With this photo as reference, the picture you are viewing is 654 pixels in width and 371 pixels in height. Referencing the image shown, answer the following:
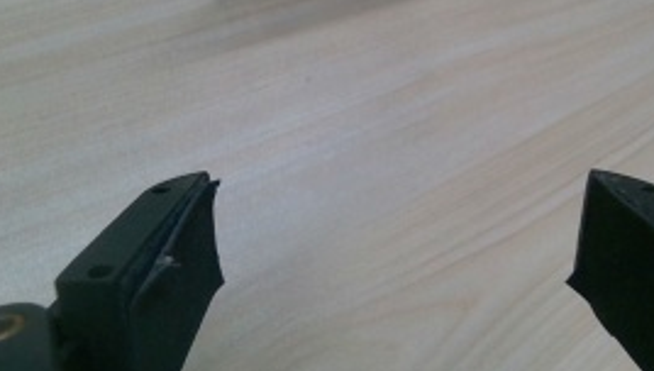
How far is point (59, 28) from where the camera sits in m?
0.16

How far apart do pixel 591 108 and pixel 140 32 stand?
0.582ft

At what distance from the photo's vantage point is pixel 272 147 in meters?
0.17

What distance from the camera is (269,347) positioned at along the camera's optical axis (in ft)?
0.49

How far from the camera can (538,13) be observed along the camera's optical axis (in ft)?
0.75

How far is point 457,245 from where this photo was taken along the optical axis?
176mm

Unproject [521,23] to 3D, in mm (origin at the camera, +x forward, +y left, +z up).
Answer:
(223, -84, 70)

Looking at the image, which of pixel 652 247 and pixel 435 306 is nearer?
pixel 652 247

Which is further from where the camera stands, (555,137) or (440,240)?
(555,137)

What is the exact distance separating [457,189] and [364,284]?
49mm

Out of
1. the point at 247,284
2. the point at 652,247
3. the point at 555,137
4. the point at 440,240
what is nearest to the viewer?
the point at 652,247

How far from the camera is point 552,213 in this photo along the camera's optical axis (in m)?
0.19

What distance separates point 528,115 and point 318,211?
0.318 ft

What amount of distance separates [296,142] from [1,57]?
0.295ft

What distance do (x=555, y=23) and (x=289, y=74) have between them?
12.8cm

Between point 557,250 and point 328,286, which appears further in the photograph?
point 557,250

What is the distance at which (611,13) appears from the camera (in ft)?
0.80

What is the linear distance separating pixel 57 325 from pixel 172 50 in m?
0.12

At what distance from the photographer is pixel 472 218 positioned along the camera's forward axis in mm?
181

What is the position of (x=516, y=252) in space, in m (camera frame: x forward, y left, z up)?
(0.181, -0.065, -0.023)

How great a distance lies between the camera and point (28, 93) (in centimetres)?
15.5

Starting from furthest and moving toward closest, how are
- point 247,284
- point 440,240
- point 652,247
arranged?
point 440,240 → point 247,284 → point 652,247

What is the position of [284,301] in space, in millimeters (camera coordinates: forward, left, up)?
(154, 12, -33)
